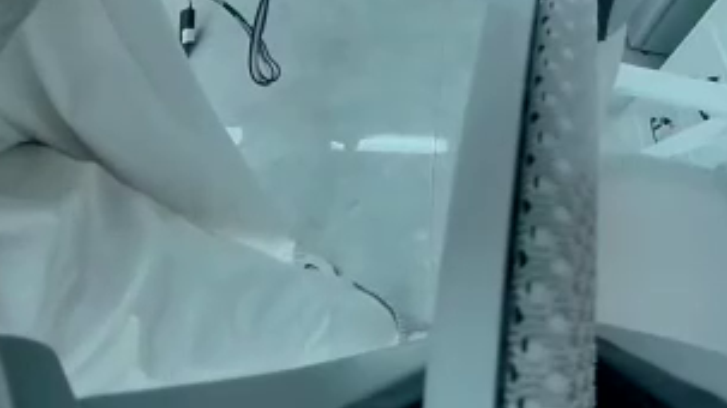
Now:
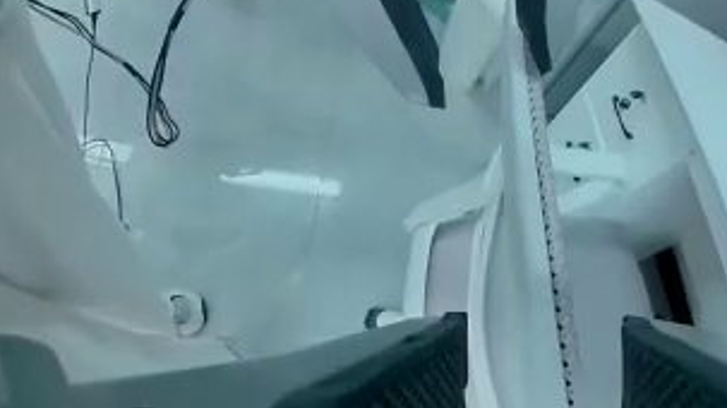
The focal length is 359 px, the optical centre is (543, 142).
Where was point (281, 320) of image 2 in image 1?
[409, 276]
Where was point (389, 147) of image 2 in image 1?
hidden
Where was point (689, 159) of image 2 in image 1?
out of view
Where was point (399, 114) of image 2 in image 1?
hidden
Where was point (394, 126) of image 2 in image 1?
hidden
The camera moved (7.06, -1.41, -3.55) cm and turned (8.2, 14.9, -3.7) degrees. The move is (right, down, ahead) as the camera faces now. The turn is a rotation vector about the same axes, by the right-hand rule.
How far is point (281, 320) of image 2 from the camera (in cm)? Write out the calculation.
Match in image 1: (409, 276)
Lens distortion: too large to triangulate
Estimated depth ≈ 65.3 cm
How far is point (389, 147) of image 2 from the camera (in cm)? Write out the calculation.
Match in image 1: hidden, so can't triangulate
Estimated depth ≈ 103.3 cm
